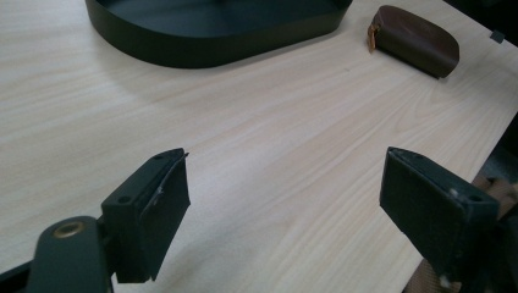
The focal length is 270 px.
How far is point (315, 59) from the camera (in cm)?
26.8
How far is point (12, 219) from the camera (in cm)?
12.5
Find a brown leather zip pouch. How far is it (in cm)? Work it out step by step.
Location: (402, 33)
Edge pixels: (371, 24), (459, 59)
Apparent span = √((459 - 371)² + (59 - 24)²) = 95 px
Real span ≈ 10.6 cm
Depth = focal length × real span / apparent span = 270 × 10.6 / 95 = 30.1 cm
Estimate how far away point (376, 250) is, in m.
0.165
